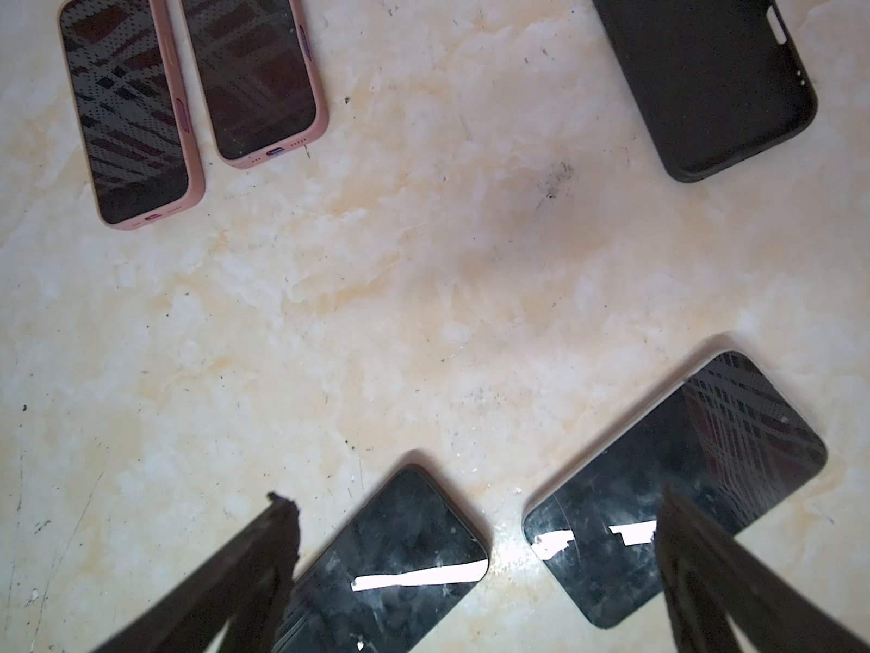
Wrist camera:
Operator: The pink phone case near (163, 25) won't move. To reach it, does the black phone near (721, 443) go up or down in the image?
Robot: Up
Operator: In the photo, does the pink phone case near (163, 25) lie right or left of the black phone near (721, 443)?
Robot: Left
